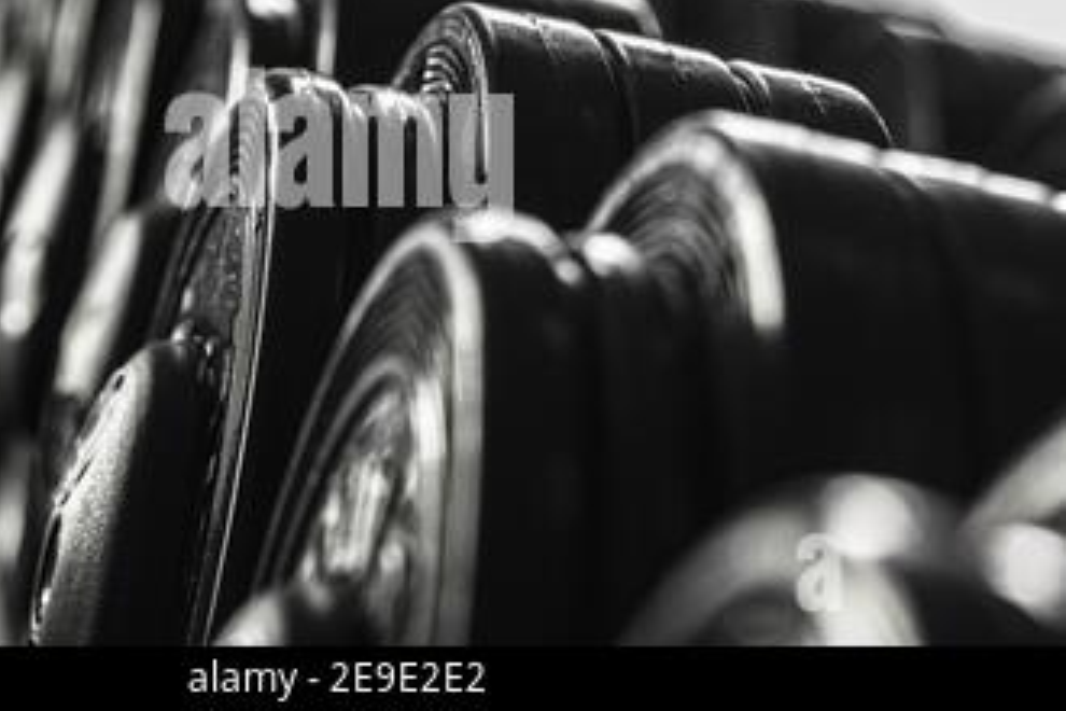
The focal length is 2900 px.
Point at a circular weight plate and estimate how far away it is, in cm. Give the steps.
Position in the image: (263, 311)
Endpoints: (205, 635), (295, 72)
Span in the image = √((295 − 205)² + (635 − 72)²) = 570 px
True span ≈ 17.0 cm
Depth = focal length × true span ÷ span in the image = 2900 × 17.0 ÷ 570 = 86.5 cm
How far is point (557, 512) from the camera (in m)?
0.684
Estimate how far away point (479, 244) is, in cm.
72.2
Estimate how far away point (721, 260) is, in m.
0.714
